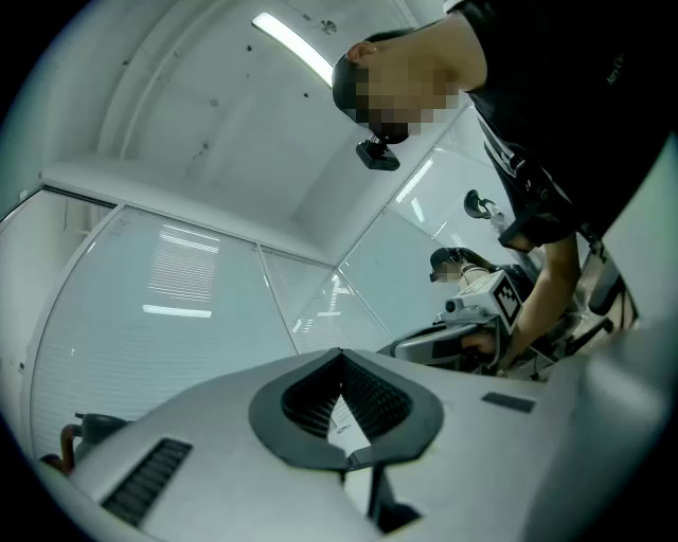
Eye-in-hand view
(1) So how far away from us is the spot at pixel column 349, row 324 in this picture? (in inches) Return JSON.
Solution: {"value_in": 55.9}
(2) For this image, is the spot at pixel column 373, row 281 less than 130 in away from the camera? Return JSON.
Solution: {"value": true}
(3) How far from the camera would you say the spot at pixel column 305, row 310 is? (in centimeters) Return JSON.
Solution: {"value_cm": 121.6}
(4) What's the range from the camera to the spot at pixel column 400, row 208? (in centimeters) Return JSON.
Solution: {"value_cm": 192.2}
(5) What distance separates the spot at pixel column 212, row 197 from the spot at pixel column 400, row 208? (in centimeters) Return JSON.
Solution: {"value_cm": 239.2}
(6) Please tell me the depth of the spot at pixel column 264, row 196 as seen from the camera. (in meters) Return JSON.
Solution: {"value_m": 2.357}
